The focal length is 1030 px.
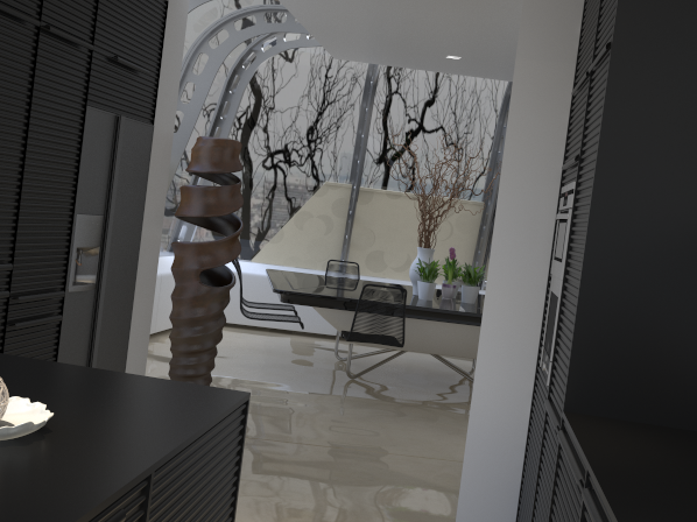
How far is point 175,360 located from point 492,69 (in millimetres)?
4328

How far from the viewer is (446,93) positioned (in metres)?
11.4

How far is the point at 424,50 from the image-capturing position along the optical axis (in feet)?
29.5

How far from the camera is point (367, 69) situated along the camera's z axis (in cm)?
1120

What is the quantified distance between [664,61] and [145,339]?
4.04 m

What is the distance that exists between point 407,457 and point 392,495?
0.93 m

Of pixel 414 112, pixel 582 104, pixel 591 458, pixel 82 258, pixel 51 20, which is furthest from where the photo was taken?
pixel 414 112

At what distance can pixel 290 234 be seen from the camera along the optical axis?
1182 cm

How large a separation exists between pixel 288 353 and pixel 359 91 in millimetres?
3148

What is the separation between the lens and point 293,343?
35.6 feet

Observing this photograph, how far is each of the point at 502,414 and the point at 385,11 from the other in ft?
11.8

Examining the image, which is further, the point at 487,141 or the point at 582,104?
the point at 487,141

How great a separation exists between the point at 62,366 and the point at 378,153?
28.7ft

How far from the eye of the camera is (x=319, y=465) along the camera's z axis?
5.82 metres

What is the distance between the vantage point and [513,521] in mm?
4949

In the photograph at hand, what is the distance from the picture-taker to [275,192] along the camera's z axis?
38.4ft

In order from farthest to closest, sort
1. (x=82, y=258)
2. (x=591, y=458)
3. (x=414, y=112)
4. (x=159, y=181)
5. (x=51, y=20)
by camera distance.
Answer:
(x=414, y=112), (x=159, y=181), (x=82, y=258), (x=51, y=20), (x=591, y=458)

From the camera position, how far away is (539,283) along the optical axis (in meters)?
4.90

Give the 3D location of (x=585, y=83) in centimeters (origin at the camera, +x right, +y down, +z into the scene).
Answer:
(98, -74, 435)

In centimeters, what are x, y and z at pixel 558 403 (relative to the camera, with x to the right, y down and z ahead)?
(76, 51, 380)

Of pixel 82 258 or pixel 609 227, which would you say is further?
pixel 82 258

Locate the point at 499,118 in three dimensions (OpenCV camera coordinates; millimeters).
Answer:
(1665, -1584, 11563)

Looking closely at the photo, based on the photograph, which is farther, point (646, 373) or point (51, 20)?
point (51, 20)
